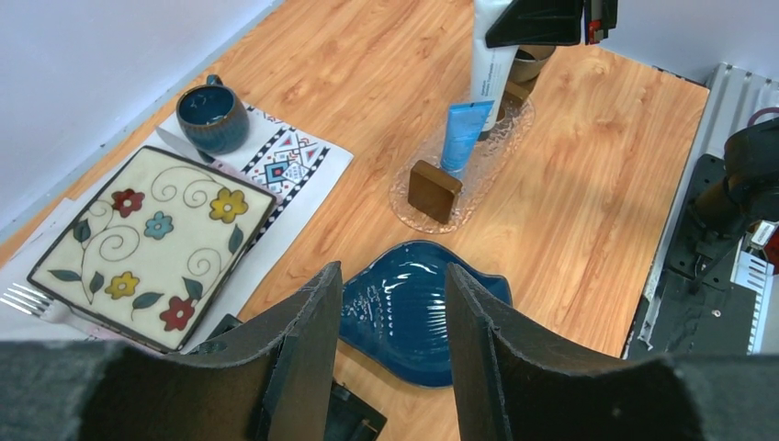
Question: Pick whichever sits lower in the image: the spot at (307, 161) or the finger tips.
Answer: the finger tips

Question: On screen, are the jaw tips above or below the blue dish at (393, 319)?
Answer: above

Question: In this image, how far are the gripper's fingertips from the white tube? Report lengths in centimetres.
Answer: about 29.4 centimetres

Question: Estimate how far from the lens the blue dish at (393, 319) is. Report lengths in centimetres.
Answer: about 43.5 centimetres

